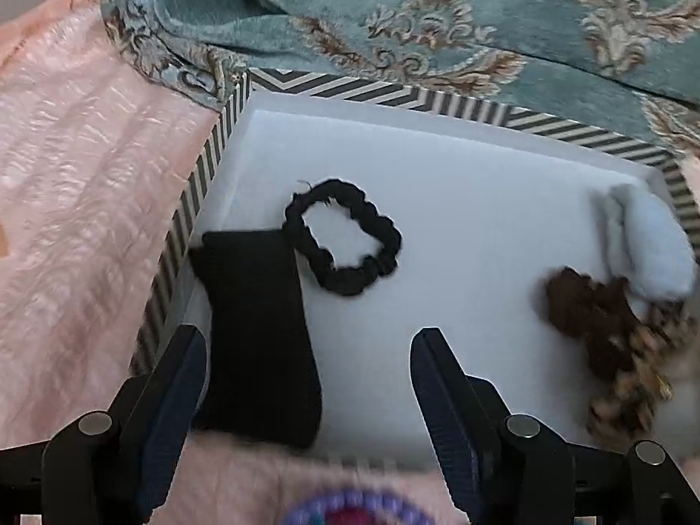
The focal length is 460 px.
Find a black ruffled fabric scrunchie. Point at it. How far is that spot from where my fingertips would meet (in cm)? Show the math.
Where the fingertips would meet: at (305, 349), depth ≈ 13.1 cm
Black ruffled fabric scrunchie: at (347, 281), depth ≈ 22.5 cm
Forward = object depth - fingertip depth = 22.5 - 13.1 = 9.4 cm
Right of the fingertips ≈ 2.0 cm
Down from the fingertips ≈ -1.0 cm
Total distance = √(forward² + right² + down²) = √(9.4² + 2.0² + (-1.0)²) = 9.7 cm
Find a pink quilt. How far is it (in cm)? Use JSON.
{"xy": [17, 134], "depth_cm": 29.9}
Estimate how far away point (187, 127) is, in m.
0.308
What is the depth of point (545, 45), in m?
0.326
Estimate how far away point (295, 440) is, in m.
0.169
